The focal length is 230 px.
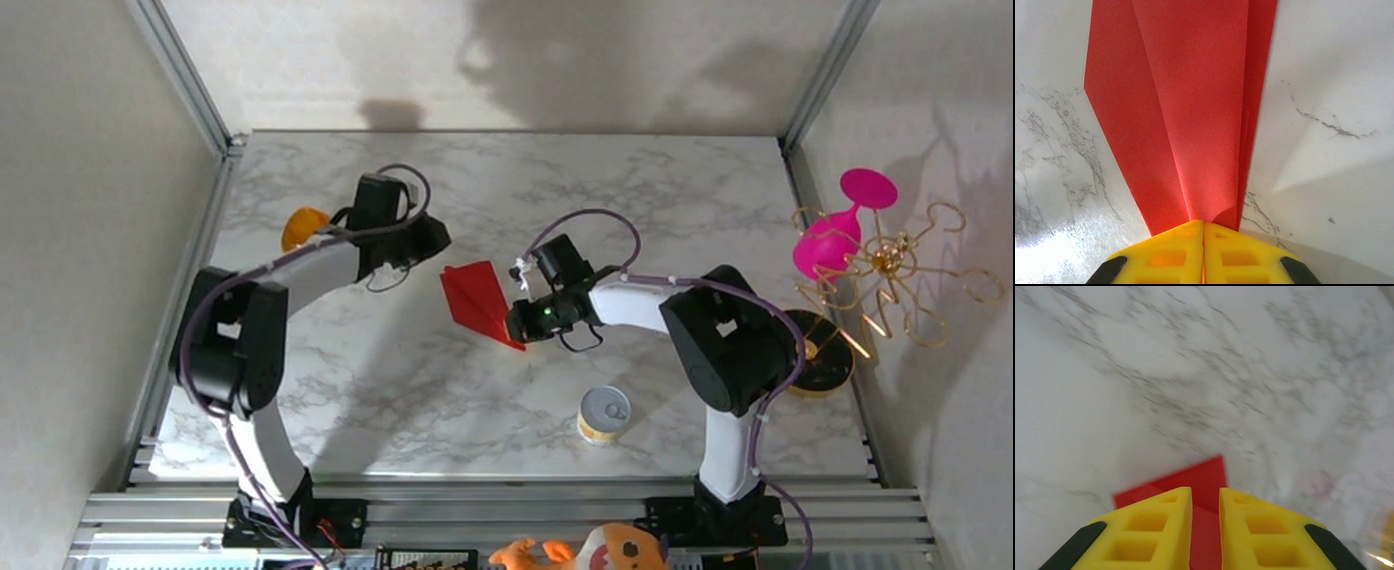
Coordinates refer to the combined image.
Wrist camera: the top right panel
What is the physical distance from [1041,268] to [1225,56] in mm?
191

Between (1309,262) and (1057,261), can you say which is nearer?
(1309,262)

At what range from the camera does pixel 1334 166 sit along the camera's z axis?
70 millimetres

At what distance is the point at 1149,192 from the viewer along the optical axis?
106mm

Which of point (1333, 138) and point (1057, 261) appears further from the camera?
point (1057, 261)

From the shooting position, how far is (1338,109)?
69 mm

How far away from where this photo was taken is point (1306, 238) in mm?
75

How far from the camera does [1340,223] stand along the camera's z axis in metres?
0.07

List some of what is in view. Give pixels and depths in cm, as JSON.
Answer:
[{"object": "folded red paper plane", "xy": [1192, 106], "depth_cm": 9.1}]

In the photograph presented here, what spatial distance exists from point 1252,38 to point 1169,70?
0.04 metres

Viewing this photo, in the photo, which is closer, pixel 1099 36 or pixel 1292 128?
pixel 1292 128

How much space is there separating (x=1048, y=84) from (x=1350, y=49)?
0.16m

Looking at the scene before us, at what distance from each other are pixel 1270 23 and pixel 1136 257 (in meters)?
0.08

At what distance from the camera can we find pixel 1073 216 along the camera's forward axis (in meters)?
0.14

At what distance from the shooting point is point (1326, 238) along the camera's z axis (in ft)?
0.24

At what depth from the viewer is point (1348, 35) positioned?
0.07 meters

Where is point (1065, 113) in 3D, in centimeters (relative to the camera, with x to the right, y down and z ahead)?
(-8.3, -1.8, 13.9)

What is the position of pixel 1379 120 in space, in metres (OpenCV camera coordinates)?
(0.048, -0.007, 0.064)
